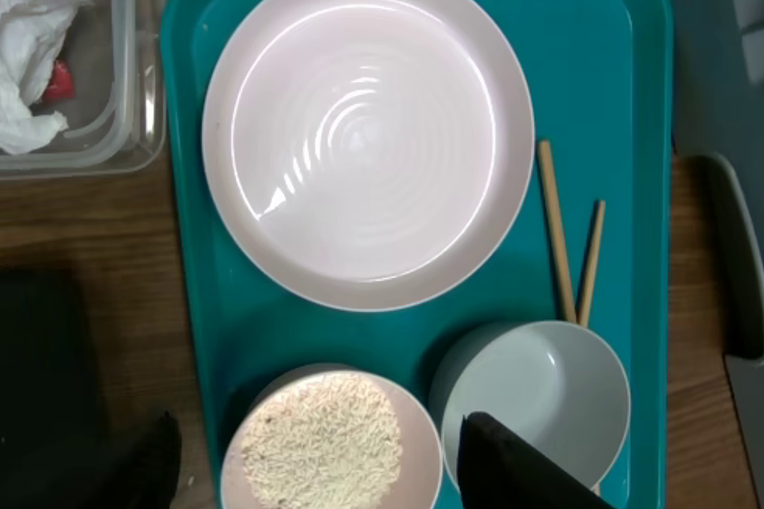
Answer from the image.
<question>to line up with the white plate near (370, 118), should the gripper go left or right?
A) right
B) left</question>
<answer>A) right</answer>
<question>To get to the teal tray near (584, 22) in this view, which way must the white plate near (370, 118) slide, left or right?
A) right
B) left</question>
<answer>A) right</answer>
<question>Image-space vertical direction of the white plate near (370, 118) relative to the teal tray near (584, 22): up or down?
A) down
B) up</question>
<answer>A) down</answer>
